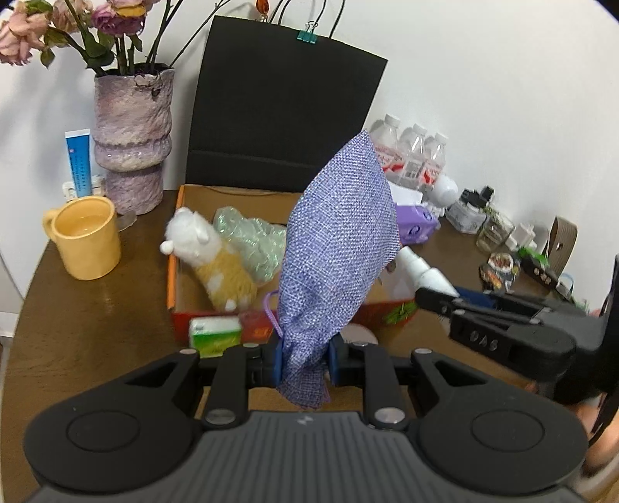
Prompt: Estimate the distance between the camera and the small green-and-white carton near (215, 335). In m, please.
Response: 0.259 metres or so.

Prompt: Does the bottle near (420, 271) appear deeper in the image than the white-and-tan plush toy near (213, 259)?
Response: No.

Prompt: From where the camera sits, does point (438, 214) lie nearer than the yellow mug near (87, 236)?
Response: No.

Prompt: Need depth of the brown wooden bench near (89, 321) from the camera. In m, please.
Response: I'd say 0.277 metres.

Prompt: what depth is the orange-rimmed cardboard box near (172, 271) at
In m, please.
Response: Somewhere near 0.284 metres.

Prompt: Please report the distance between the lens and point (407, 347). In m, please.
Response: About 0.392 metres from the camera.

Prompt: Could you estimate how far the lilac woven drawstring pouch near (341, 263) is from the camera? In m, please.
Response: 0.131 metres or so.

